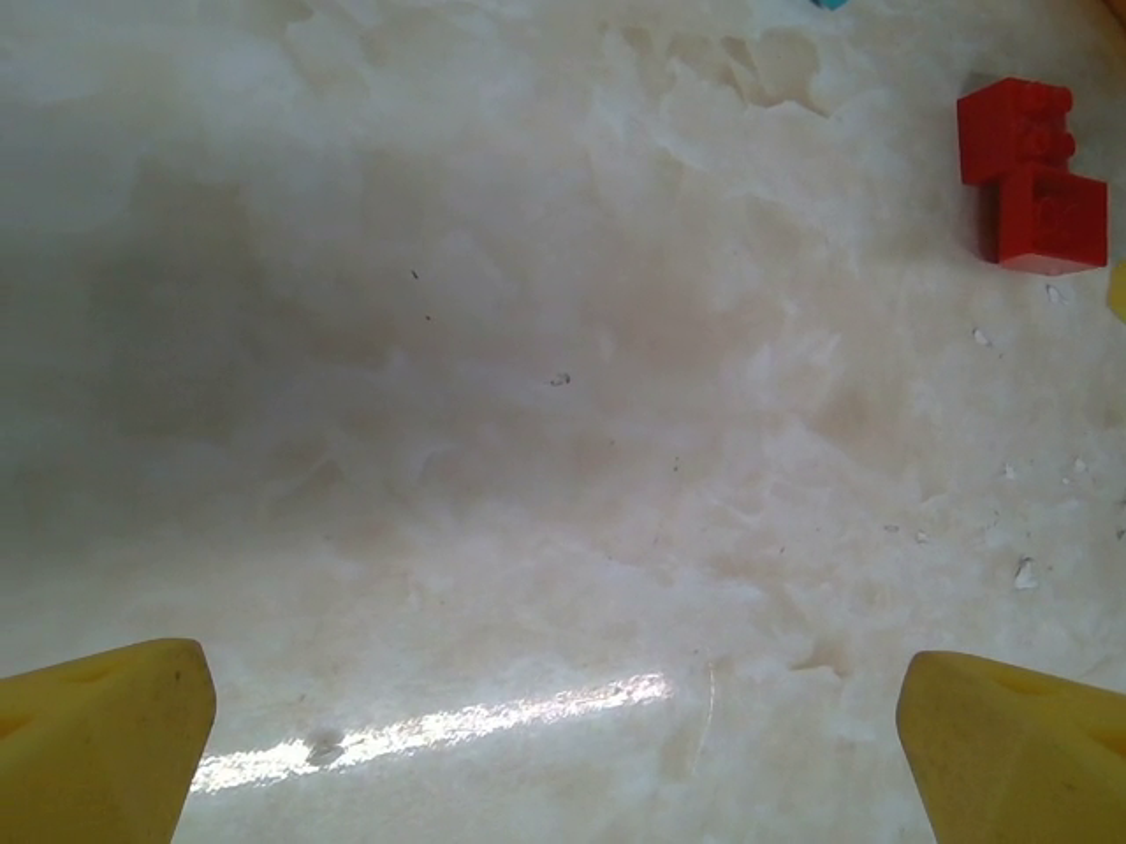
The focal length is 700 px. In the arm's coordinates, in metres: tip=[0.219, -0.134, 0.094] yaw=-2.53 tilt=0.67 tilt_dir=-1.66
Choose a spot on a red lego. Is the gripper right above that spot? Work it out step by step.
Red lego: pixel (1010, 122)
Where the gripper would land: (401, 581)
Gap right in the picture ≈ 0.207 m
Gap up in the picture ≈ 0.149 m
Picture right, in the arm's axes = (cos(yaw), sin(yaw)) = (cos(-2.53), sin(-2.53)) = (-0.819, -0.574)
Picture up, in the arm's axes = (-sin(yaw), cos(yaw)) = (0.574, -0.819)
Move = gap right × picture right + gap up × picture up = 0.207 × (-0.819, -0.574) + 0.149 × (0.574, -0.819) = (-0.084, -0.241) m
Goal = tip + move = (0.219, -0.134) + (-0.084, -0.241) = (0.135, -0.375) m
Distance to move = √((-0.084)² + (-0.241)²) = 0.255 m
Lined up (within 0.02 m)? 0.255 ≥ 0.02, so no
